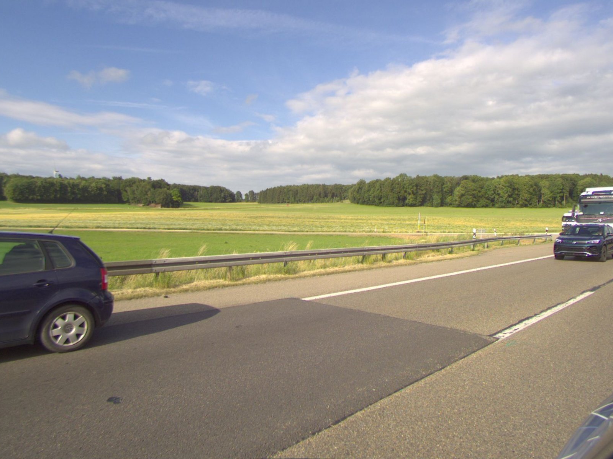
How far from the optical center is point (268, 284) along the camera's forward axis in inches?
393

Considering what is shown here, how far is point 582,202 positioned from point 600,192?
3.33ft

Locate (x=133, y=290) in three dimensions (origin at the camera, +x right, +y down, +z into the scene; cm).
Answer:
(-378, 128, 825)

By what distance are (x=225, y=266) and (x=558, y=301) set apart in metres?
7.62

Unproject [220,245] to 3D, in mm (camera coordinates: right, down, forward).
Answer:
(-9614, 1755, 42478)

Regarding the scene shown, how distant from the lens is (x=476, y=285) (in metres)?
9.91

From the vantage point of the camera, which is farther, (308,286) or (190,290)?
(308,286)

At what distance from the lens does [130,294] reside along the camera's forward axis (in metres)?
8.00

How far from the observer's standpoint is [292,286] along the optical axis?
31.3 feet

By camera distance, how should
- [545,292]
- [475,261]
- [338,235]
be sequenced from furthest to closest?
[338,235] > [475,261] > [545,292]

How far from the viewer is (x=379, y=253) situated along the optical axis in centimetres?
1544

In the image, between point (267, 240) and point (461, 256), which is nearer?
point (461, 256)

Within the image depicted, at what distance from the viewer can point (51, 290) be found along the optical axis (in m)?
4.36

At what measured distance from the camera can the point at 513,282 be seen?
1040cm

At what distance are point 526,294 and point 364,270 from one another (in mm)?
5384

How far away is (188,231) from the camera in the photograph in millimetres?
66194

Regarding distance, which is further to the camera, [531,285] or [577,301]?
[531,285]

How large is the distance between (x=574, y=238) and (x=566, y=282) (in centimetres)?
845

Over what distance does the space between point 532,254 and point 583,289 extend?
12625 millimetres

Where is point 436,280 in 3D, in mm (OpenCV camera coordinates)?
(3615, 1374, 10674)

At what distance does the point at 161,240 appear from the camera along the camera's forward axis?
169 ft

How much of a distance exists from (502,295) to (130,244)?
4178cm

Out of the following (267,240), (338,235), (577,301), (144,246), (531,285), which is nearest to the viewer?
(577,301)
